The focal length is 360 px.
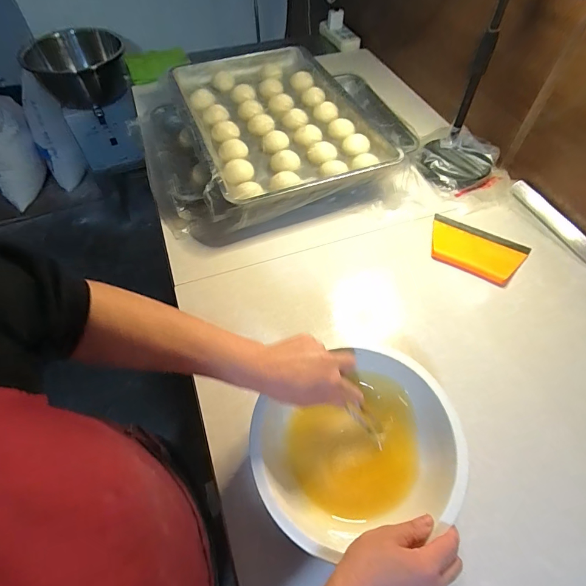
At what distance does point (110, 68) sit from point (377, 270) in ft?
4.696

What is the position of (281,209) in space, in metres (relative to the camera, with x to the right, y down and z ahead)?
(-0.024, -0.169, 0.728)

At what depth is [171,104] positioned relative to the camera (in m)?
0.954

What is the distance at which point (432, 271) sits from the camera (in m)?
0.709

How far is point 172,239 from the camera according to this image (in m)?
0.746

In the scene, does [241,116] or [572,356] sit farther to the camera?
[241,116]

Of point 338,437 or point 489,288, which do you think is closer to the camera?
point 338,437

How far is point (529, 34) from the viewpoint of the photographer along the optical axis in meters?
0.747

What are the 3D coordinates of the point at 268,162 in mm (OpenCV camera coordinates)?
(-55, -292, 804)

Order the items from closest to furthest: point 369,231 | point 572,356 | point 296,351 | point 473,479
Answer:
1. point 296,351
2. point 473,479
3. point 572,356
4. point 369,231

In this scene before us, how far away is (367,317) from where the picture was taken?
64.4 cm

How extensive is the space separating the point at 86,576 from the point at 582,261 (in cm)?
90.2

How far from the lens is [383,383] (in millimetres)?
518

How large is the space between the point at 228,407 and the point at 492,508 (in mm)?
381

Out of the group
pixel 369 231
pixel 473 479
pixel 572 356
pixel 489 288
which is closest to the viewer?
pixel 473 479

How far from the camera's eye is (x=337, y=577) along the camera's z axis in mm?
338

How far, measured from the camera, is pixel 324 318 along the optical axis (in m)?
0.650

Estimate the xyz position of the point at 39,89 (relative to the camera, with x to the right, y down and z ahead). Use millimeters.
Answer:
(-1212, -974, 1719)

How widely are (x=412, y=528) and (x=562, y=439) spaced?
298mm

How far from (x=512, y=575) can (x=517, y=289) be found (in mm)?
452

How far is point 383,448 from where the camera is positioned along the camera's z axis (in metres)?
0.491

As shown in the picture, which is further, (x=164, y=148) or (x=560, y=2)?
(x=164, y=148)

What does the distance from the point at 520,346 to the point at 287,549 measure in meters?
0.480
